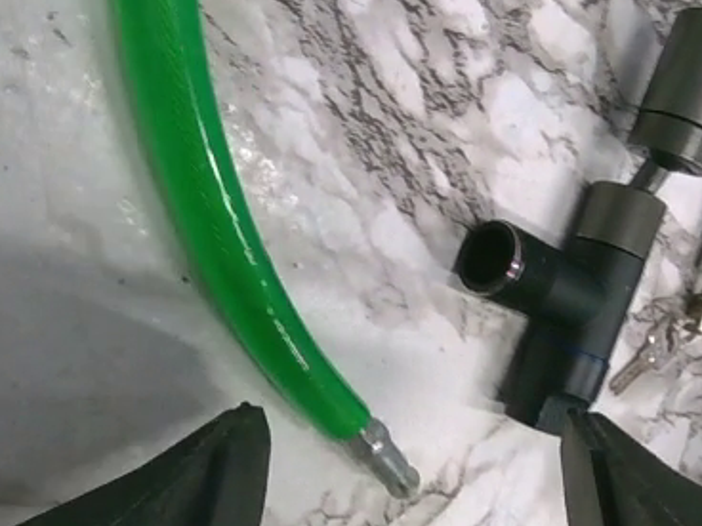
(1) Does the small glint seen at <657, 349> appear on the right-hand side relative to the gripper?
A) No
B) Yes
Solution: B
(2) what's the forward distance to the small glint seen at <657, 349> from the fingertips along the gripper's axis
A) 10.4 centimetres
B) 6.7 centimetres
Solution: A
